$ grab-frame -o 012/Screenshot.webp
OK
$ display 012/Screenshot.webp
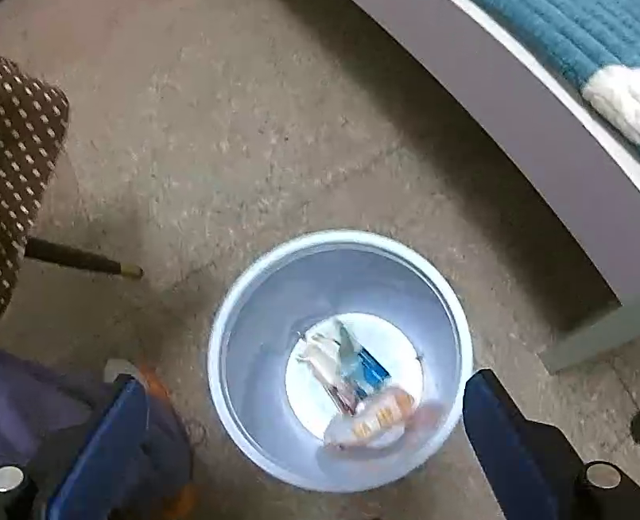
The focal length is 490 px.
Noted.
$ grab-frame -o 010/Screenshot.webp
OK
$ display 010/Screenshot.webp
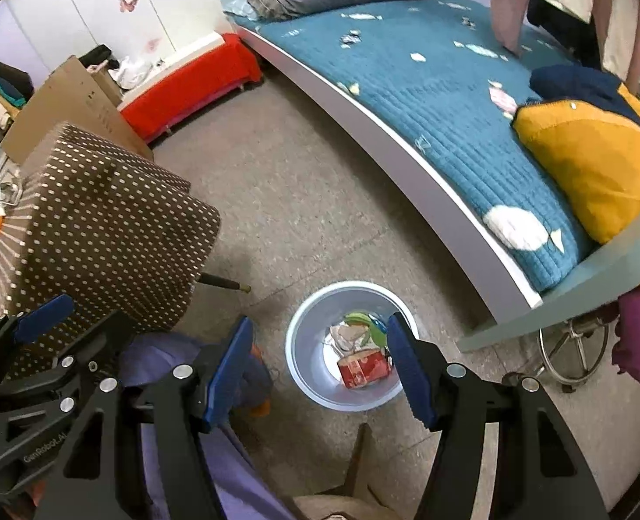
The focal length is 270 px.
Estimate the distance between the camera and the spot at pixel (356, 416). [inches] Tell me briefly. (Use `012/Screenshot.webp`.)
That's 24.5 inches.

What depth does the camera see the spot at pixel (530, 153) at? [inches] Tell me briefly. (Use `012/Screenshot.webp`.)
16.8 inches from the camera.

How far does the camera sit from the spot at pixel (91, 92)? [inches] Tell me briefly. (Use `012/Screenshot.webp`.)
Its depth is about 36.7 inches.

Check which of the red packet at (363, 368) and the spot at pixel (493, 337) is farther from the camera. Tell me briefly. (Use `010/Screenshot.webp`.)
That would be the red packet at (363, 368).

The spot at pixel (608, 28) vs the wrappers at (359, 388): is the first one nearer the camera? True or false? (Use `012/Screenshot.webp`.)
true

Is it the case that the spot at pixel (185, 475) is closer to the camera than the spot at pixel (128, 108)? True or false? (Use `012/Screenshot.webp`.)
true

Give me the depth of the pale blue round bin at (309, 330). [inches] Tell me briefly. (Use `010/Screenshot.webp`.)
That's 23.4 inches.

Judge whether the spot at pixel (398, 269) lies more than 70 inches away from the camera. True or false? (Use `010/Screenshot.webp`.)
false

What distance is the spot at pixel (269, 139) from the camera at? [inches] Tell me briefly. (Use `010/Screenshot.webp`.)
I'd say 42.8 inches.

